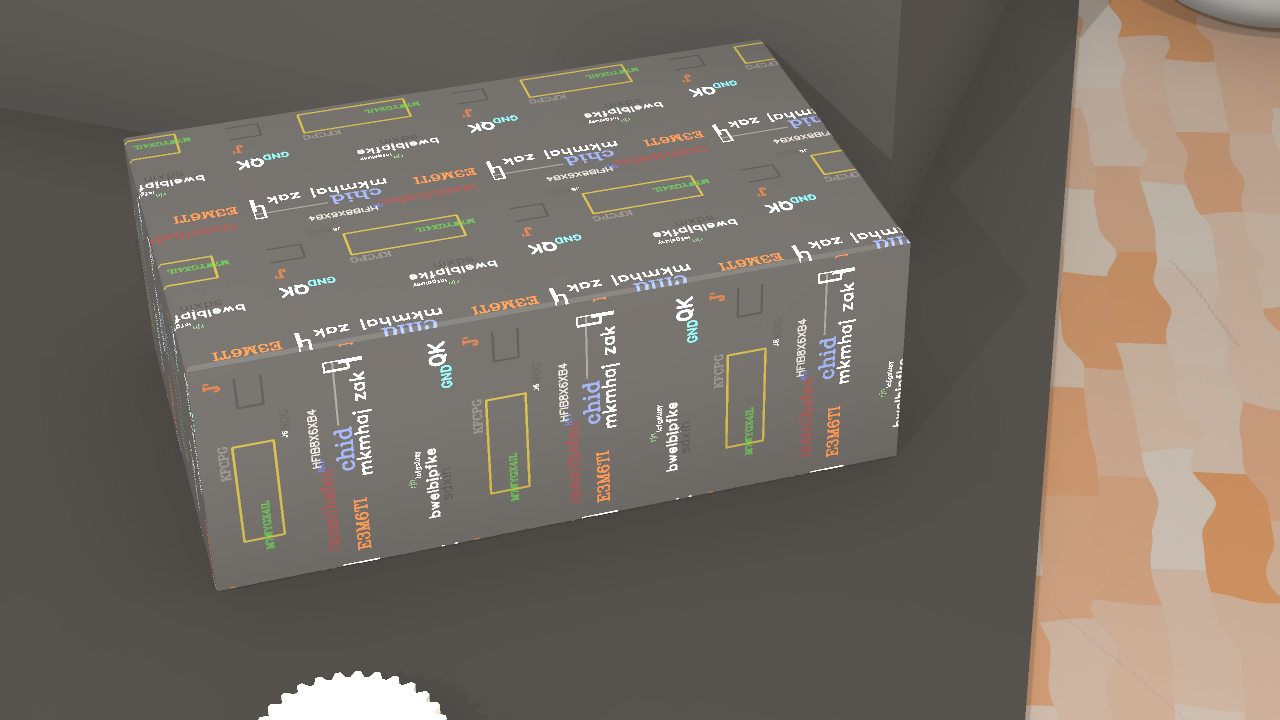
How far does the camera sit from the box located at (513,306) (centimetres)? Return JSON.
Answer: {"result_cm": 53.9}
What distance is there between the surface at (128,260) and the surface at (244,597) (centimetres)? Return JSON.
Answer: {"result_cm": 14.8}
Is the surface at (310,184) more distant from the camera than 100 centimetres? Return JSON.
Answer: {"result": false}
